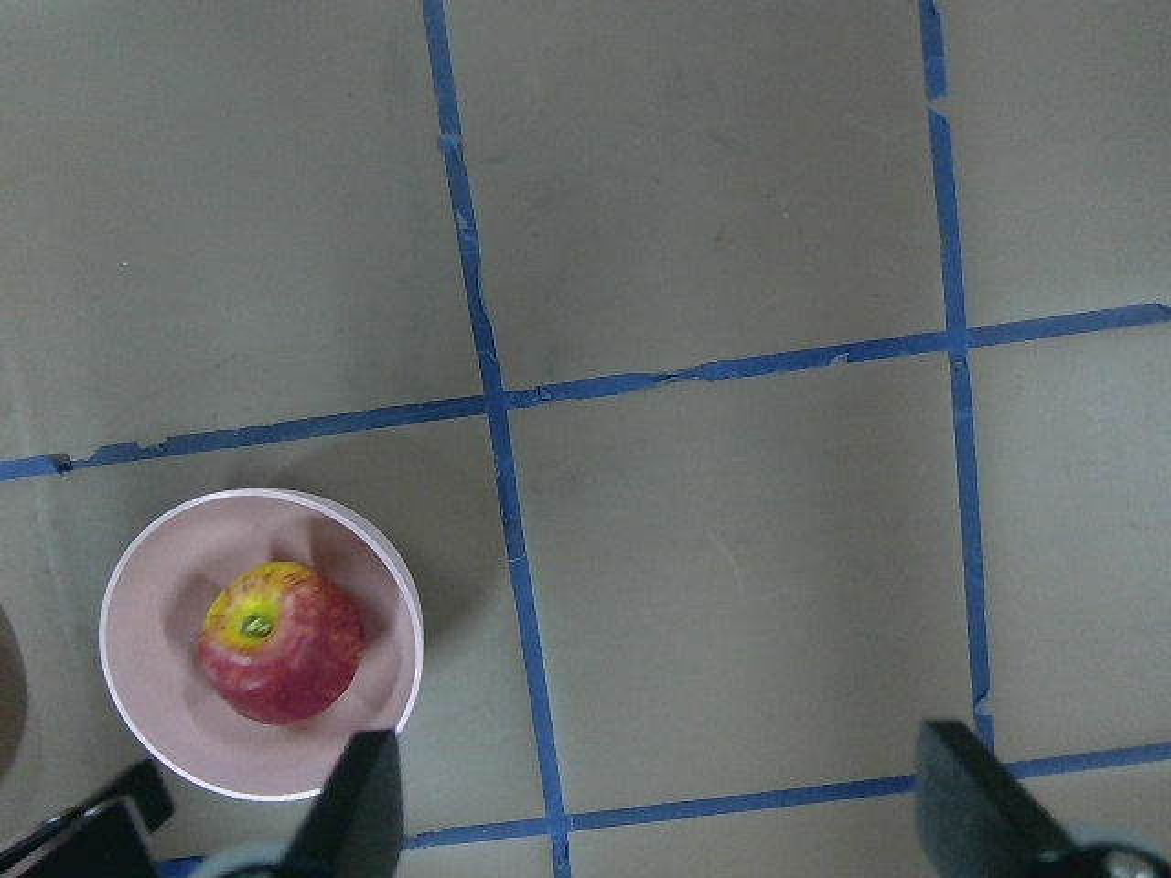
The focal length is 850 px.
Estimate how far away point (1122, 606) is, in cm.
44.9
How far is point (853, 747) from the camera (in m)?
0.463
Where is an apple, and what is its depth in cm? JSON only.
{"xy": [282, 630], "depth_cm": 39.5}
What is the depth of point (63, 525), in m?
0.452
